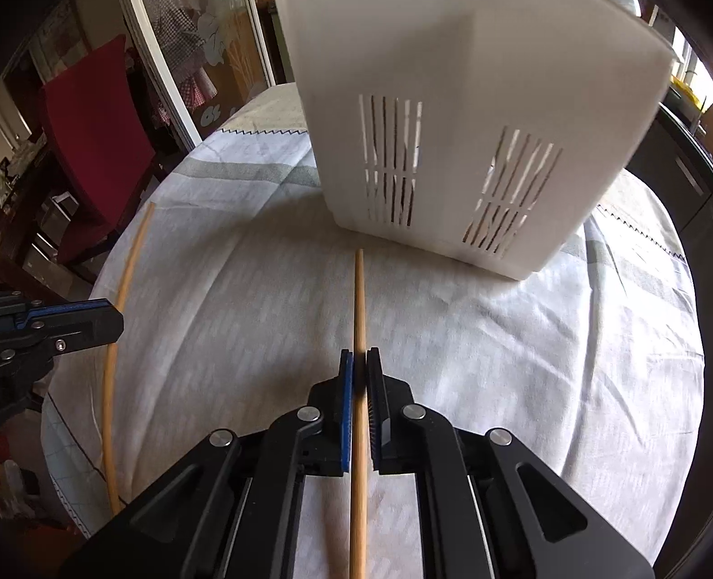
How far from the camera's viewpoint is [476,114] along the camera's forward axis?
0.07 metres

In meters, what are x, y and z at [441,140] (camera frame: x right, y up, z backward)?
(0.032, 0.056, -0.091)

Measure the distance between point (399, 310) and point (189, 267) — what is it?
14.8 centimetres

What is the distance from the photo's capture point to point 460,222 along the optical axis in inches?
5.04

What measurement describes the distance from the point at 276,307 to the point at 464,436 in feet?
0.39

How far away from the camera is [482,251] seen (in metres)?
0.14

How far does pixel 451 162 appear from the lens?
9.9cm

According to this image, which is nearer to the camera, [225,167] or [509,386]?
[509,386]

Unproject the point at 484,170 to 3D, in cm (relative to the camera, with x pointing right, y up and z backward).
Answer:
(5.0, 4.7, -9.5)

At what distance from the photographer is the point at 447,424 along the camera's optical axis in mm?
73

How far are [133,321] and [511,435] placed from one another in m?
0.23

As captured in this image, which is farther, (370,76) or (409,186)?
(409,186)

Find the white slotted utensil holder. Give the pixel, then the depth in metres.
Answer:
(447, 129), 0.085 metres

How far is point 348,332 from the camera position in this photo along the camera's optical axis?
5.74 inches

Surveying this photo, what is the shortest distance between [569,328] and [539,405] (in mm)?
53

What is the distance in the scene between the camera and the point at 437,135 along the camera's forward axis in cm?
8.9

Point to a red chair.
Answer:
[94,129]

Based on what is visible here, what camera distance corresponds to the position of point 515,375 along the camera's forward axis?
127 millimetres

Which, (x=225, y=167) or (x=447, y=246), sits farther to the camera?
(x=225, y=167)
